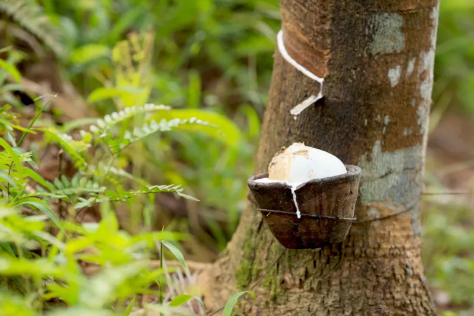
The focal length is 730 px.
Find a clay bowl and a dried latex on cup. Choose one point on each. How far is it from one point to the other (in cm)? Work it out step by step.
Clay bowl: at (312, 206), depth ≈ 86.0 cm
Dried latex on cup: at (302, 168), depth ≈ 85.8 cm
Difference in the image plane ≈ 4.7 cm
Depth difference = 86.0 - 85.8 = 0.2 cm
Distance = √(difference in the image plane² + depth difference²) = √(4.7² + 0.2²) = 4.7 cm
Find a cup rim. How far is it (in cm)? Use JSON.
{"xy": [325, 181], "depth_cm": 84.6}
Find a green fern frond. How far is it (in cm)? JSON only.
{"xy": [150, 130], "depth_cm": 99.1}
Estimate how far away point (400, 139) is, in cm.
97.9
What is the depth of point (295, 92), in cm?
99.7
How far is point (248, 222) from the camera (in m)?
1.060
